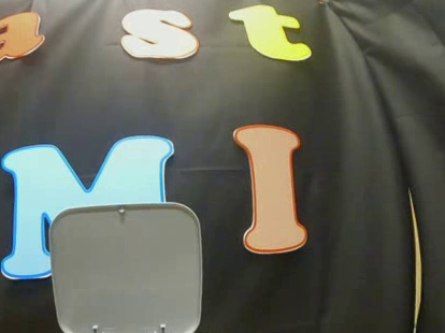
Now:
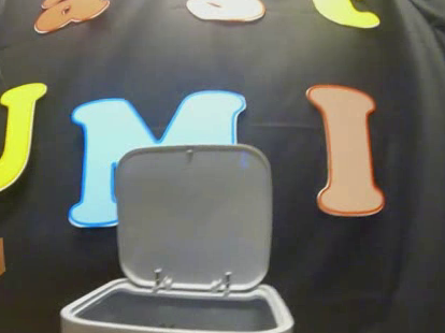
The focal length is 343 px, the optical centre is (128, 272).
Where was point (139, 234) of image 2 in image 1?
[75, 293]
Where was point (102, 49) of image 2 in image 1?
[34, 90]
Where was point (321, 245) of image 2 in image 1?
[248, 280]
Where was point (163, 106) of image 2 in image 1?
[93, 153]
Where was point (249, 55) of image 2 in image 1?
[180, 95]
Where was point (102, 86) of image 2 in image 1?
[33, 130]
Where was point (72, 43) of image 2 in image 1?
[4, 82]
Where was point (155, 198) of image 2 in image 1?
[89, 257]
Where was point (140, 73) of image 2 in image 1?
[71, 116]
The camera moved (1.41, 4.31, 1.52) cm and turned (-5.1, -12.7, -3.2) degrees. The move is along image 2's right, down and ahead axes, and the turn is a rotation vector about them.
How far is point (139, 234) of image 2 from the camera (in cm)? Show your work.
Same point in image 1: (75, 293)
Lens distortion: too large to triangulate
Depth by eye ≈ 43.0 cm
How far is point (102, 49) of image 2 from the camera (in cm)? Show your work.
Same point in image 1: (34, 90)
Lens distortion: too large to triangulate
Depth by eye ≈ 61.4 cm
